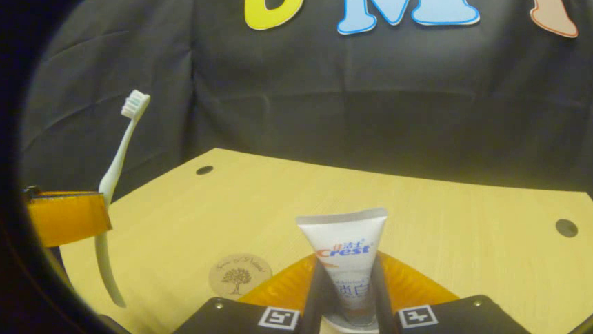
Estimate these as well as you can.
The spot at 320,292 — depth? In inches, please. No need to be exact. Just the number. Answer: 4
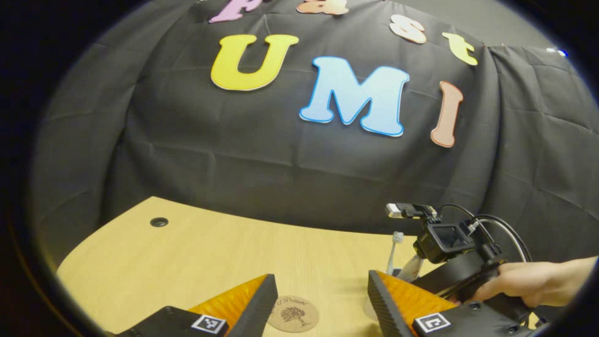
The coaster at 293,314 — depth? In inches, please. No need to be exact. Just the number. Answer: 11
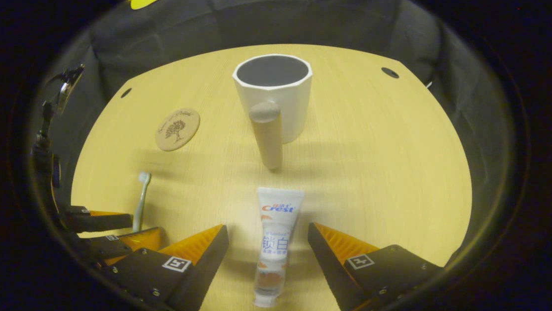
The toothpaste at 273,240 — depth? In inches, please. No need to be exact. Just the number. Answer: 5
